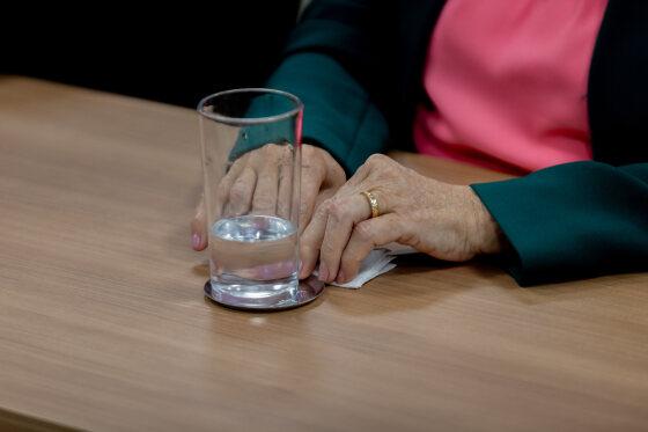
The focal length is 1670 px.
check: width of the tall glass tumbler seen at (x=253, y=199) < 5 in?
Yep

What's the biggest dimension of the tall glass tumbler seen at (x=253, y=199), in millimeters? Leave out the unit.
145

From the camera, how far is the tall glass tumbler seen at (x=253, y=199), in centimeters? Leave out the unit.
112.7

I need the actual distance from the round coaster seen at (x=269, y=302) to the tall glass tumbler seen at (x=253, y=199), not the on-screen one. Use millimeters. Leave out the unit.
70

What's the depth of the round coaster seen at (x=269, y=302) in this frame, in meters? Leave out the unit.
1.116

